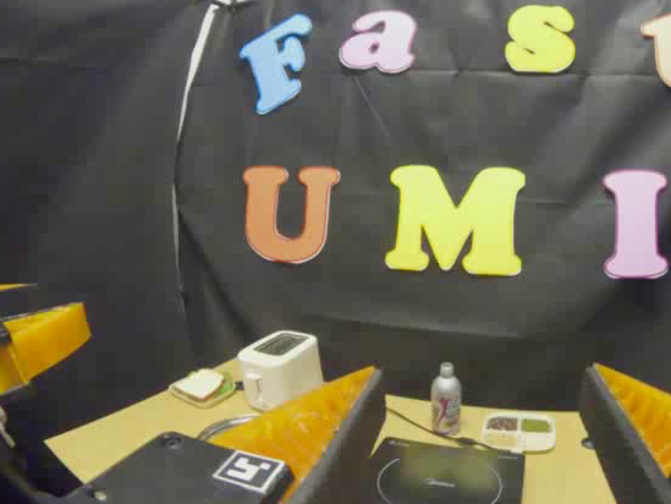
At what distance from the camera does the divided dish at (521, 431) appear? [m]
Looks like 0.703 m.
Where along the depth axis is the bottle at (445, 399), counting from the camera? [m]
Looks like 0.737 m.
Of the point at (413, 318) and the point at (632, 192), which is a longer way from the camera?
The point at (413, 318), by depth.
